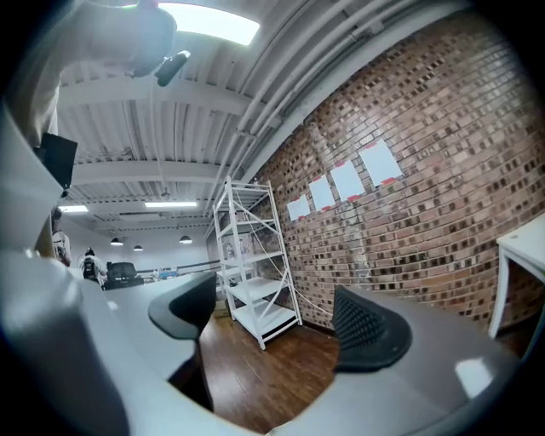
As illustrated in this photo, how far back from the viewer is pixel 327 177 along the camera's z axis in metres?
1.086

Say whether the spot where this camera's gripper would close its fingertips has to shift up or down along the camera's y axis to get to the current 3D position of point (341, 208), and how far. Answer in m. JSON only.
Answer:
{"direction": "up", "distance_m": 0.100}

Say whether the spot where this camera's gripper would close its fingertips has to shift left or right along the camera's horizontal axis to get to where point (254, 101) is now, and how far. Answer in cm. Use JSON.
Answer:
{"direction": "left", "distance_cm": 20.0}

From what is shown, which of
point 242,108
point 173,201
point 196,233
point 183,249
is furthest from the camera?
point 196,233

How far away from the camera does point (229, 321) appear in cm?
162.1

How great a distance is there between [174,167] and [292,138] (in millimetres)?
2133

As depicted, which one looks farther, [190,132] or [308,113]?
[190,132]

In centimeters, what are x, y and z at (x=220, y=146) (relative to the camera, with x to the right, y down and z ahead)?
(-97.1, -121.3, 207.8)

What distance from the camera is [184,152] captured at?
74.97 inches

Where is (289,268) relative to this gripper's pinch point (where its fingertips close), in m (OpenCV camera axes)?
(0.194, 0.616, 1.383)

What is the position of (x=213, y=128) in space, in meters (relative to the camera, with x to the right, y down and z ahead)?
(-0.938, -1.331, 1.673)

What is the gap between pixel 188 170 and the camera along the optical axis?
2.107 m

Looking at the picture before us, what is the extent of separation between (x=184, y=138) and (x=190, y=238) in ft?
13.179

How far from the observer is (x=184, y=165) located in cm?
207.6

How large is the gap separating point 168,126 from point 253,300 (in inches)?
100.24

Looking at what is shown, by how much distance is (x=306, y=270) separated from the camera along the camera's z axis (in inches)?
51.41

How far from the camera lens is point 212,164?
2419 mm

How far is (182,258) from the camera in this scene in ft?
14.427

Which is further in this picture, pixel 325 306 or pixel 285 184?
pixel 285 184

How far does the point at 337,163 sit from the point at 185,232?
5.809 metres

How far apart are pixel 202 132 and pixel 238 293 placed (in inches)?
93.17

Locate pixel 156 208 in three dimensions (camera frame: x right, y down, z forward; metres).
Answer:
(-3.418, -0.163, 2.973)

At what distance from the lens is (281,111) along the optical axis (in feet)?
4.879

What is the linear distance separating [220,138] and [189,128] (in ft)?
1.732

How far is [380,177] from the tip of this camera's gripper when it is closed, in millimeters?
1026

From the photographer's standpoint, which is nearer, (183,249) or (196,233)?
(183,249)

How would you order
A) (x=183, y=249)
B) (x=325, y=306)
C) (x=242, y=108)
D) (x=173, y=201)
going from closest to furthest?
(x=325, y=306) < (x=242, y=108) < (x=173, y=201) < (x=183, y=249)
